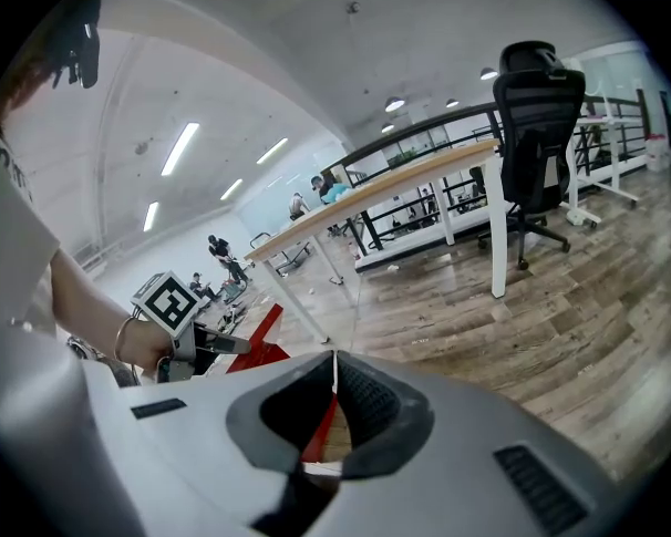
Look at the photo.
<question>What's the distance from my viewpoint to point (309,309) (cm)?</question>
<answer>Looks like 158.5 centimeters.</answer>
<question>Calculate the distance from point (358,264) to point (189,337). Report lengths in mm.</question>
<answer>The distance is about 1577 millimeters.</answer>
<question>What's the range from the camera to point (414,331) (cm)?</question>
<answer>It's about 83.8 centimeters away.</answer>
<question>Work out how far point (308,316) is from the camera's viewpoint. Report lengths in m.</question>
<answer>I'd estimate 1.026 meters.</answer>
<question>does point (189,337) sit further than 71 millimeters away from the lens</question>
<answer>yep</answer>
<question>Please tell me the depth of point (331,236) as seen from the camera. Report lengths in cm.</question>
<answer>About 362.6 centimeters.</answer>
